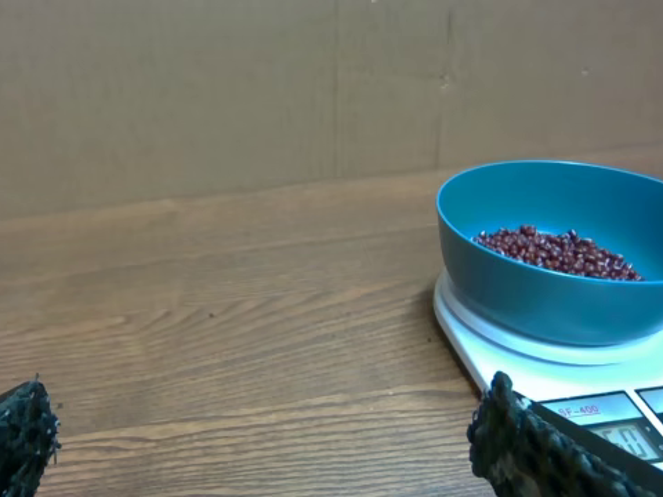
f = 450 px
What's the planar correction from the current tool axis to the display seen at (629,432) (cm)? Round it. Count right and up as positive.
[19, -12]

Approach-axis distance from fingertips to the white scale seen at (629,388), please. I need it in cm. Round it.
13

Does the end effector need a leftward or rightward shift to align with the white scale seen at (629,388)?
right

hmm, the blue bowl seen at (648,220)... left of my hand or right?
right

